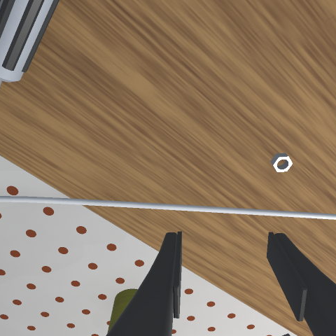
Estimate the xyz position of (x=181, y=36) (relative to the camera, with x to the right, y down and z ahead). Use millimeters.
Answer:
(9, -83, 166)

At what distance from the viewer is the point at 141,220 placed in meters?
0.23

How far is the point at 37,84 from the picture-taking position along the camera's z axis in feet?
0.59

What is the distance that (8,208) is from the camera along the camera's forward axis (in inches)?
9.03

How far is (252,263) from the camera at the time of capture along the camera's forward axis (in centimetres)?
25.8

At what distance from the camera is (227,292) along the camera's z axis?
27.8 centimetres

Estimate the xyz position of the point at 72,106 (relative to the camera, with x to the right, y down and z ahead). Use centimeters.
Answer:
(-6.6, -4.3, 18.8)

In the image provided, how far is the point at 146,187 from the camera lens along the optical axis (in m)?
0.22

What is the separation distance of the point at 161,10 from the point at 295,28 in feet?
0.27

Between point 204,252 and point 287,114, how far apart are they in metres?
0.14

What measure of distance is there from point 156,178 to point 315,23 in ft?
0.49

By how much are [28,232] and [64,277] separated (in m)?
0.06

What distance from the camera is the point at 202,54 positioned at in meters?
0.17

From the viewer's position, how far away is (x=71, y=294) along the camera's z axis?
0.920 ft

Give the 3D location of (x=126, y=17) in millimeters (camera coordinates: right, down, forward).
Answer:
(-25, -91, 162)

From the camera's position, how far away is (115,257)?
255 millimetres
